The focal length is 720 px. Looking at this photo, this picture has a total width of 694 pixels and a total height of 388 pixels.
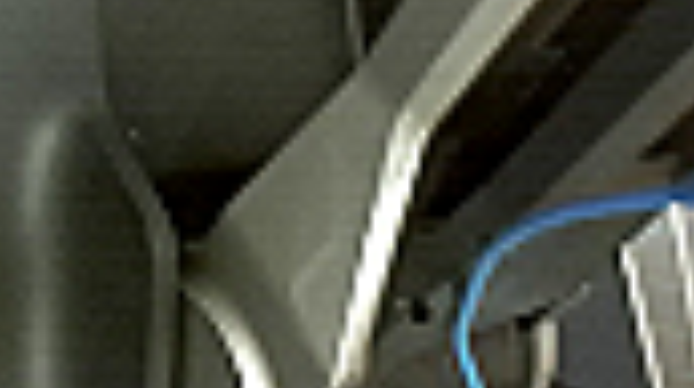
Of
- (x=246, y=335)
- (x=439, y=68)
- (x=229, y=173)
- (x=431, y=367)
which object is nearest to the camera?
(x=439, y=68)

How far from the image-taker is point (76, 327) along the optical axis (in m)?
0.260

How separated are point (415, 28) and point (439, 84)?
1.8 centimetres

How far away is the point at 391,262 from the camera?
0.757 feet

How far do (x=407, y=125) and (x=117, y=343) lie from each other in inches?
5.22

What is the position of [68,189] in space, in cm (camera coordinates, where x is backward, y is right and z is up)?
(-25.7, -10.3, 0.1)

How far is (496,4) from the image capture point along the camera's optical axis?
0.650ft

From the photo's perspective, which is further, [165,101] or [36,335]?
[165,101]

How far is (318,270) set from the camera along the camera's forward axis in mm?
235

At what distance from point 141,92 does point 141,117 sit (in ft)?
0.036

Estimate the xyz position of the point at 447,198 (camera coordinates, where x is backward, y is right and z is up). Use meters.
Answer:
(-0.236, 0.031, -0.001)

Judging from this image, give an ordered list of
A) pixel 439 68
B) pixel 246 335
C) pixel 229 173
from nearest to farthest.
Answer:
pixel 439 68, pixel 246 335, pixel 229 173

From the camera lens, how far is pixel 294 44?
1.276 ft

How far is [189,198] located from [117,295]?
91 millimetres

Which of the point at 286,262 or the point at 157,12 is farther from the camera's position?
the point at 157,12

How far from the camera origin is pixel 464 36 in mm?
204

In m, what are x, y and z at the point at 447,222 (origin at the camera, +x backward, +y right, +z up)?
(-0.235, 0.031, -0.009)

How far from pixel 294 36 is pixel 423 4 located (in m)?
0.187

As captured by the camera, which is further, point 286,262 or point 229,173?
point 229,173

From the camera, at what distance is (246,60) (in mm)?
364

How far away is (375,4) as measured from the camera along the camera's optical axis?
0.415 meters

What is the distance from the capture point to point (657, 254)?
1537mm

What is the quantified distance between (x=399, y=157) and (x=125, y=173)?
0.103 meters
